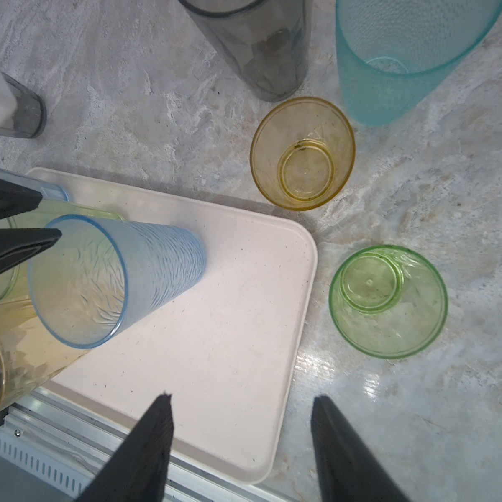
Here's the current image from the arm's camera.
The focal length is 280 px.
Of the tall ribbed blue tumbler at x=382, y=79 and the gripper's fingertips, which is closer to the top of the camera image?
The tall ribbed blue tumbler at x=382, y=79

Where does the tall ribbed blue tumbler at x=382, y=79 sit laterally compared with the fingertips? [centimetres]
Right: 7.4 centimeters

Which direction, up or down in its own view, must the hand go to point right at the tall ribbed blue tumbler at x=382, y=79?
Up

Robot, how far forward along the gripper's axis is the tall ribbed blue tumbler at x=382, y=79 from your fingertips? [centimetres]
11.8 centimeters

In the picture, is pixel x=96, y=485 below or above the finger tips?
Below

